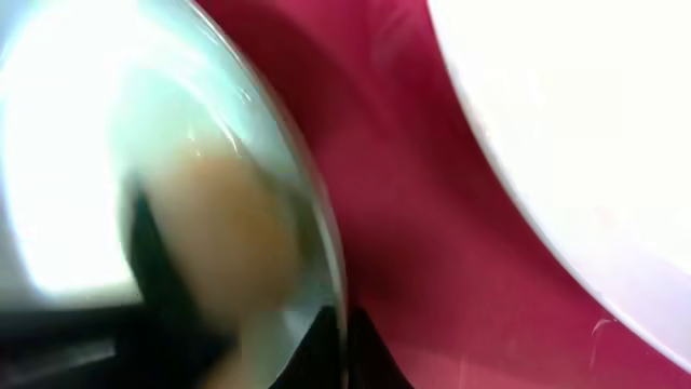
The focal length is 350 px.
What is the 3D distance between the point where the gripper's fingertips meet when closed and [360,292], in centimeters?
0.9

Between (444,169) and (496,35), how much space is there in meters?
0.029

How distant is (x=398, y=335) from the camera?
0.315 ft

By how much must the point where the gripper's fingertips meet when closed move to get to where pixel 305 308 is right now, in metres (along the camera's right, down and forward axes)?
(-0.010, -0.002, 0.005)

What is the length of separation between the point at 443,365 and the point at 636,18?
0.284 feet

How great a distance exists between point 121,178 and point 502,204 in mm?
118

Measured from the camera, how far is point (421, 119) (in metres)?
0.080

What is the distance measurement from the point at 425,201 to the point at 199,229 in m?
0.071

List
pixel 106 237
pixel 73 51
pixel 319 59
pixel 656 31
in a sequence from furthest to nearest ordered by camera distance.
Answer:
pixel 106 237 > pixel 73 51 > pixel 319 59 > pixel 656 31

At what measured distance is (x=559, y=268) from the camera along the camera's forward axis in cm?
7.7

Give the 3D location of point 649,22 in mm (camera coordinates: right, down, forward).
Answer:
(53, -30, 61)

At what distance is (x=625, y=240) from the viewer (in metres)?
0.067

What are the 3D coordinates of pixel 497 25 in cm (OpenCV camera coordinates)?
(3.0, -3.3, 6.8)

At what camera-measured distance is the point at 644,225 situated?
0.065 m

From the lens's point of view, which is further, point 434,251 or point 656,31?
point 434,251

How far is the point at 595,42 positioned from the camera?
6.3 centimetres

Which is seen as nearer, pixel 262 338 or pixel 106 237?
pixel 262 338

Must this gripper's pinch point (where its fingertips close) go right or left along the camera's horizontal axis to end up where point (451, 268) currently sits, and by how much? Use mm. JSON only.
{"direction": "right", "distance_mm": 27}

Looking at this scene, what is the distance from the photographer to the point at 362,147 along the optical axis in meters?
0.087

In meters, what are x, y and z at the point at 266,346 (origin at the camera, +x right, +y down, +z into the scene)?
(-0.023, 0.047, 0.106)

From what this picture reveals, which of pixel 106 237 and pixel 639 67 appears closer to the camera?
pixel 639 67

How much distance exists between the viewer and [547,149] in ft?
0.225

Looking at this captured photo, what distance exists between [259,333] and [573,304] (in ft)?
0.274

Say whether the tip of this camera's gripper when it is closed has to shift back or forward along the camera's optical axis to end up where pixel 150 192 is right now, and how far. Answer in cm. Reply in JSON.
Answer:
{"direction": "forward", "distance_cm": 2.0}

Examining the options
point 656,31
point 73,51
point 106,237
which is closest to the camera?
point 656,31

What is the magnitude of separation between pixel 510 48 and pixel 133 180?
0.381ft

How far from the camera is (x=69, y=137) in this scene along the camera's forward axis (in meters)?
0.116
